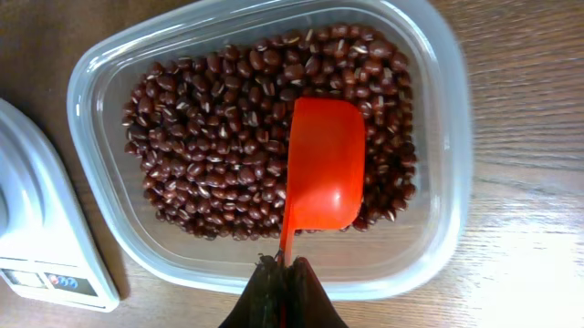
Q1. For this photo, is the spot at (453, 102) or the spot at (284, 186) closer to the camera?
A1. spot at (453, 102)

Q2. Give me the depth of the spot at (379, 176). Measure in mm. Number only.
A2. 135

Q3. From the camera's point of view, which is nearer: the spot at (156, 162) or the spot at (336, 27)?
A3. spot at (336, 27)

Q4. Distance, the spot at (213, 204) to the spot at (357, 158) (mm)? Number only.
A4. 79

